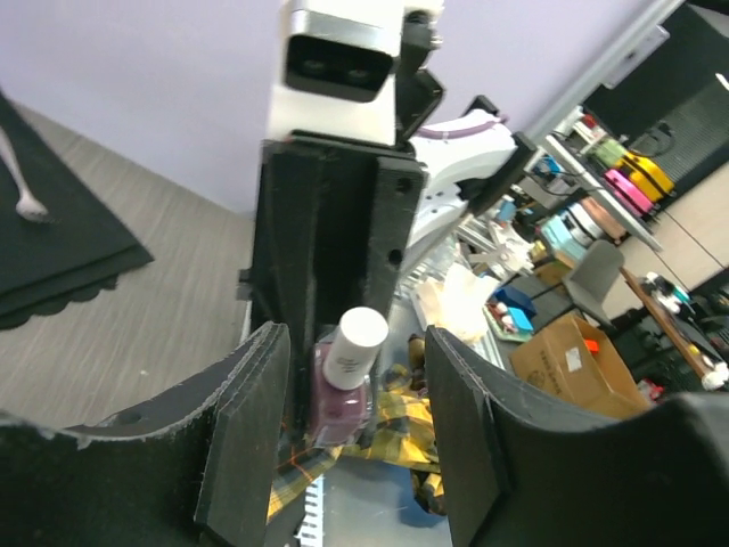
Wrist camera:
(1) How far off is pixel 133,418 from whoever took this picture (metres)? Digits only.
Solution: 0.067
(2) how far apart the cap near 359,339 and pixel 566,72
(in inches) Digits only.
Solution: 27.6
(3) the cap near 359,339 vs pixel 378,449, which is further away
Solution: pixel 378,449
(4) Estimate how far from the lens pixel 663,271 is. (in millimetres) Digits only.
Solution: 3688
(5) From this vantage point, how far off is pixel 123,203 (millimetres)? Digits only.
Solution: 618
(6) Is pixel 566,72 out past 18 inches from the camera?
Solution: yes
